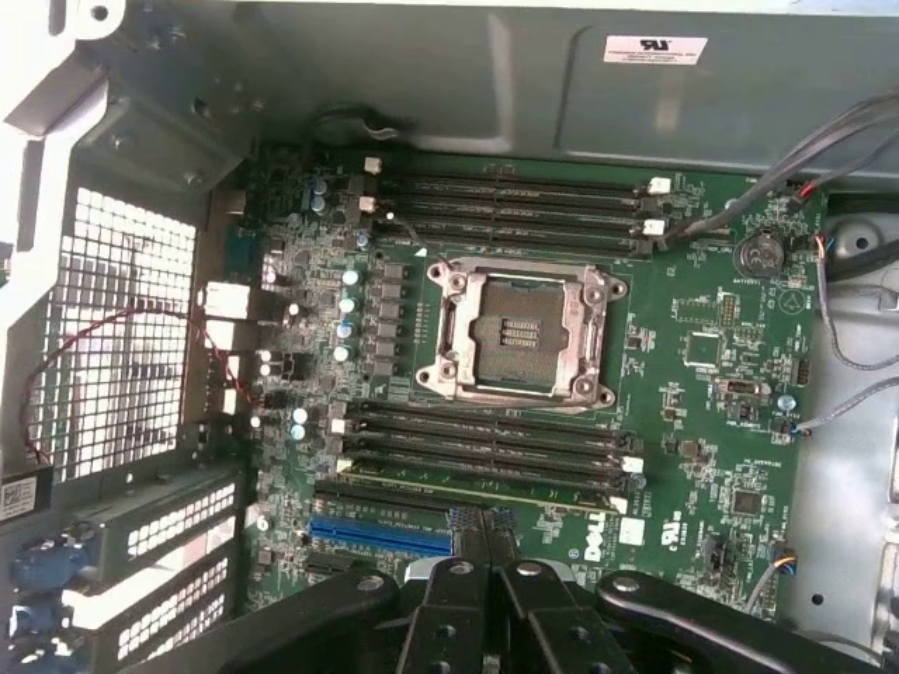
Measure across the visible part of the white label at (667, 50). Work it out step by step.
Actual size: about 3.0 cm
Edges: (606, 49), (701, 51)
Apparent size = sqrt((701 - 606)^2 + (51 - 49)^2) = 95 px
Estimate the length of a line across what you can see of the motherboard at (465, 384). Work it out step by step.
Actual size: about 29.0 cm
Edges: (247, 377), (803, 395)
Apparent size = sqrt((803 - 247)^2 + (395 - 377)^2) = 556 px
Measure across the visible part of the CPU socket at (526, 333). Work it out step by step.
Actual size: about 8.3 cm
Edges: (440, 324), (602, 342)
Apparent size = sqrt((602 - 440)^2 + (342 - 324)^2) = 163 px
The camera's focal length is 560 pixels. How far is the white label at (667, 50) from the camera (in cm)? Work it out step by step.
Distance from the camera = focal length * actual size / apparent size = 560 * 3.0 / 95 = 17.7 cm
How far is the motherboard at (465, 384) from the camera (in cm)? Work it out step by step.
Distance from the camera = focal length * actual size / apparent size = 560 * 29.0 / 556 = 29.2 cm
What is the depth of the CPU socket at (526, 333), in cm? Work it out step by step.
Distance from the camera = focal length * actual size / apparent size = 560 * 8.3 / 163 = 28.5 cm
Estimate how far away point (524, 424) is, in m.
0.285
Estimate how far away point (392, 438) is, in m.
0.297
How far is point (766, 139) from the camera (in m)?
0.237
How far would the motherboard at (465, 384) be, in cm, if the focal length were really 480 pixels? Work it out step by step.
Distance from the camera = focal length * actual size / apparent size = 480 * 29.0 / 556 = 25.0 cm
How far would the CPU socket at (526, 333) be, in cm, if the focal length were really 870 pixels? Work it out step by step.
Distance from the camera = focal length * actual size / apparent size = 870 * 8.3 / 163 = 44.3 cm
